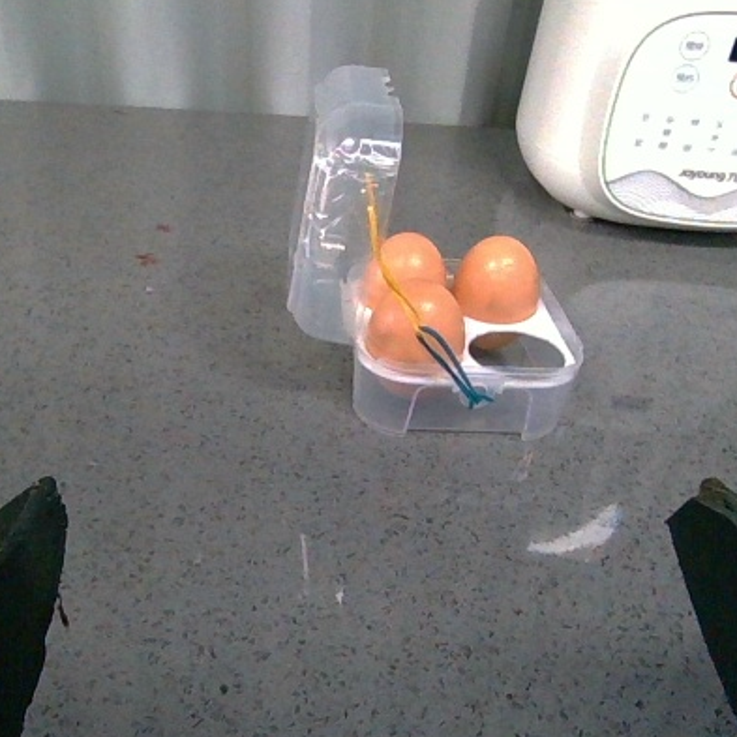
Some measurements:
Query: How far must I push the gripper forward so the fingertips line up with the egg at pixel (409, 254)? A rough figure will do.
Result: About 24 cm along the axis.
Query: Tell me which way, left or right, the TCP should go for the egg at pixel (409, 254).
Result: Confirmed: right.
